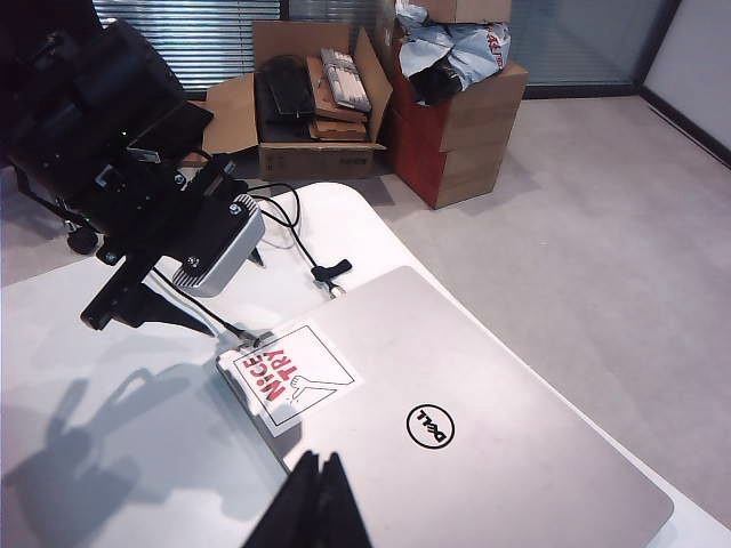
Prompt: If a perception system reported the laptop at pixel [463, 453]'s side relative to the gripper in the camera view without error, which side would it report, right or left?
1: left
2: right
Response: 2

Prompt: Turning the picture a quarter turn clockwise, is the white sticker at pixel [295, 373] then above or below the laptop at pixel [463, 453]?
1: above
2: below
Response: 1

